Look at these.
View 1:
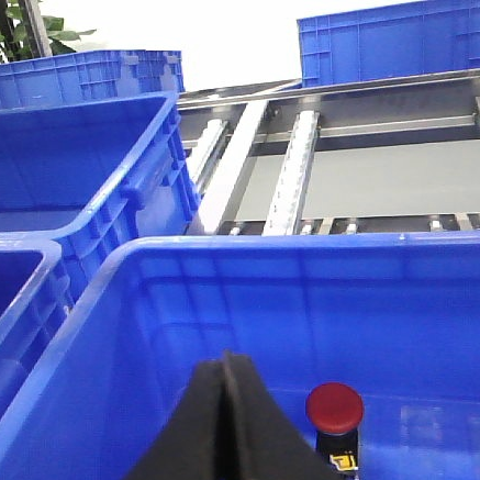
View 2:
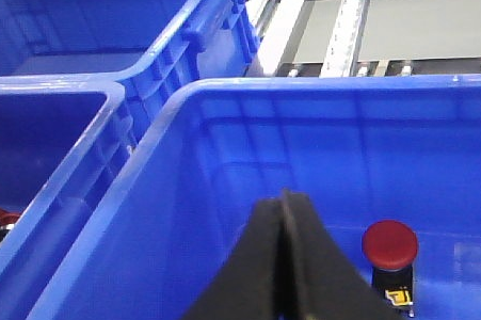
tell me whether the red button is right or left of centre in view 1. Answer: Right
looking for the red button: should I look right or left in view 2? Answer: Right
